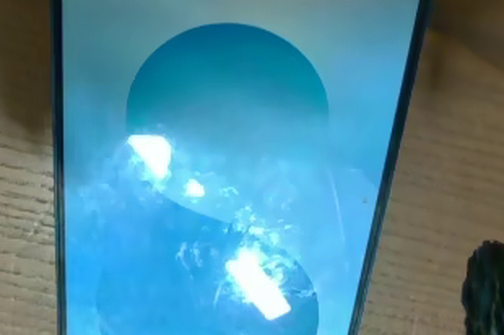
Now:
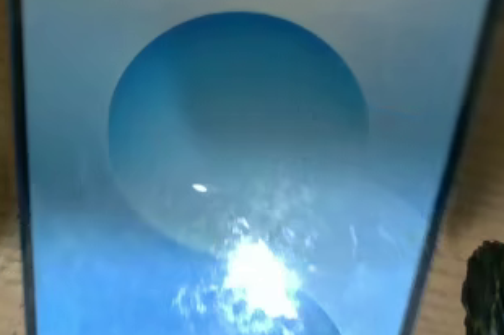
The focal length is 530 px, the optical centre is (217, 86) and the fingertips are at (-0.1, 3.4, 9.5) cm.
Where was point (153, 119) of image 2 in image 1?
[164, 106]
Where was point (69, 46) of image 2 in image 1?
[98, 48]
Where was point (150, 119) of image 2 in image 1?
[161, 106]
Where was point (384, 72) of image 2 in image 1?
[340, 71]
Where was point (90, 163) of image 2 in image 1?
[113, 141]
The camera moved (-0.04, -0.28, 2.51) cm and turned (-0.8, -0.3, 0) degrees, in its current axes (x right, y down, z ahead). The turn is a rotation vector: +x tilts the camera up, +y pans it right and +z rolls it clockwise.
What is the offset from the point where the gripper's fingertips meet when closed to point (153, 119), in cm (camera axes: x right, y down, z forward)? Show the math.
Same point in image 1: (164, 106)
Lens distortion: small
With the camera's turn undone = (164, 106) rotated by (0.8, 0.3, 0) degrees = (167, 99)
Shift in y = 99 - 119 = -20 px
Pixels from centre = 99 - 86 = 13 px
Depth = (focal length * move down - pixels from centre * move ahead) / shift = (530 * (-0.28) - 13 * 2.51) / (-20) = (-148.4 - 32.63) / (-20) = -181.03 / (-20) = 9.1 cm
Right of the camera = (x - centre x) * depth / focal length = (153 - 217) * 9.1 / 530 = -1.1 cm
Down from the camera = (y - centre y) * depth / focal length = (119 - 86) * 9.1 / 530 = 0.6 cm
From the fingertips = (right, down, depth) - fingertips = (-1.1, 0.6, 9.1) - (-0.1, 3.4, 9.5) = (-1.0, -2.8, -0.4) cm
Is that point where the fingertips would close? no
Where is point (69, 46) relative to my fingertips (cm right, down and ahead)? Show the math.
Same point in image 1: (98, 48)
Lens distortion: small
With the camera's turn undone = (98, 48) rotated by (0.8, 0.3, 0) degrees = (101, 41)
Shift in x = 101 - 69 = 32 px
Pixels from centre = 101 - 217 = -116 px
Depth = (focal length * move right - pixels from centre * move ahead) / shift = (530 * (-0.04) - (-116) * 2.51) / 32 = (-21.2 - (-291.16)) / 32 = 269.96 / 32 = 8.4 cm
Right of the camera = (x - centre x) * depth / focal length = (69 - 217) * 8.4 / 530 = -2.3 cm
Down from the camera = (y - centre y) * depth / focal length = (46 - 86) * 8.4 / 530 = -0.6 cm
From the fingertips = (right, down, depth) - fingertips = (-2.3, -0.6, 8.4) - (-0.1, 3.4, 9.5) = (-2.2, -4.0, -1.1) cm
Is that point where the fingertips would close? no
